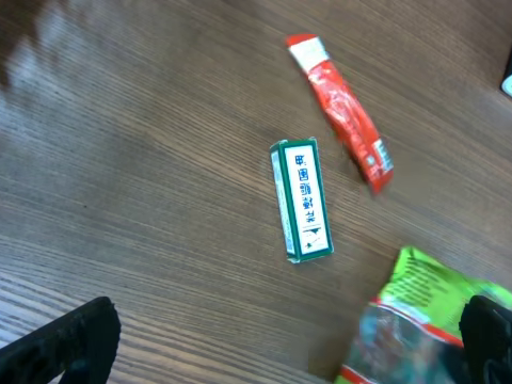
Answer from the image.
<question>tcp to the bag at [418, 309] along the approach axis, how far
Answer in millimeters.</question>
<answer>169 mm in the pointing direction.</answer>
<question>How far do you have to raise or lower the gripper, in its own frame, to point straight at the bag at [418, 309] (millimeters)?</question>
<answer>The gripper should go 166 mm down.</answer>
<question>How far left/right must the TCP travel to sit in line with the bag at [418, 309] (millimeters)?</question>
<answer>117 mm right.</answer>
